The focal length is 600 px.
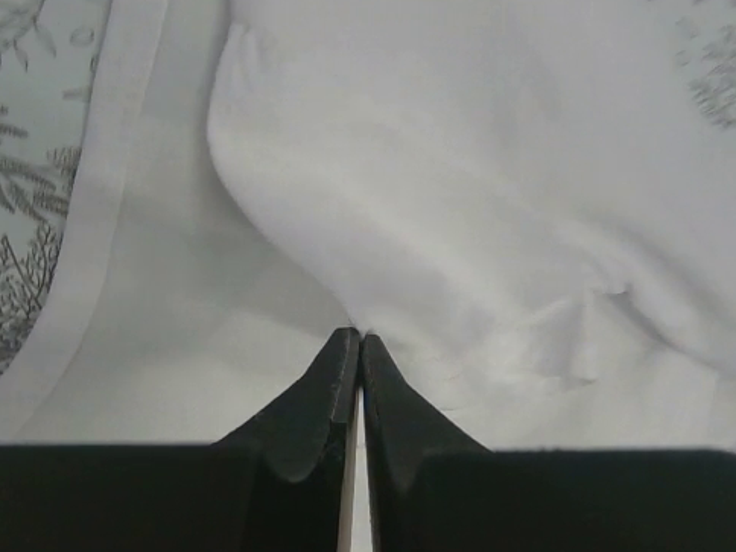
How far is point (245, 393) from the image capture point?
224 millimetres

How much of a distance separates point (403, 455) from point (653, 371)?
0.853 ft

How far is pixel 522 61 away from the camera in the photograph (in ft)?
0.71

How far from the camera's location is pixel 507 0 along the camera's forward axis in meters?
0.21

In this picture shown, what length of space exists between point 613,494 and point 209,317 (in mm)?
190

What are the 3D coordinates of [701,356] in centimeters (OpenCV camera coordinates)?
(16.4, 4.0, 29.2)

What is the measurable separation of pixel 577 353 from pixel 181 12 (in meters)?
0.20

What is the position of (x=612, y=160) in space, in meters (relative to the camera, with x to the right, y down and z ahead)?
(0.099, -0.047, 0.243)

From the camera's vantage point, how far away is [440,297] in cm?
22.2

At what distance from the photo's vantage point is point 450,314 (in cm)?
22.6

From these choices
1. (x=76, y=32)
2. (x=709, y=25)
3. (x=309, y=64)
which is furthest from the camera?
(x=709, y=25)

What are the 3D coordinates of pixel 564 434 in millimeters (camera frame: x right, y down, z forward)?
(95, 76, 286)

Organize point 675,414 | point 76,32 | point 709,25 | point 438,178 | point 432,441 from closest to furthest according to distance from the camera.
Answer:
point 432,441
point 76,32
point 438,178
point 709,25
point 675,414

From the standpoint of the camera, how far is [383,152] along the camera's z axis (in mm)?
208

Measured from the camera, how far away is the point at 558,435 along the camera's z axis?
286 millimetres

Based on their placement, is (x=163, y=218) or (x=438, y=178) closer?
(x=163, y=218)

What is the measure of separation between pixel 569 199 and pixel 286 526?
218 millimetres

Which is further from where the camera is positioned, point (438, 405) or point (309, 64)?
point (438, 405)

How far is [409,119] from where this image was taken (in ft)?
0.68

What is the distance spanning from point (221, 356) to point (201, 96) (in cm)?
9.0

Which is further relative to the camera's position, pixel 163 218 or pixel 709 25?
pixel 709 25

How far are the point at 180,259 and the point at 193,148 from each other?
0.04 m

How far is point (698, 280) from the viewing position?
0.27 meters
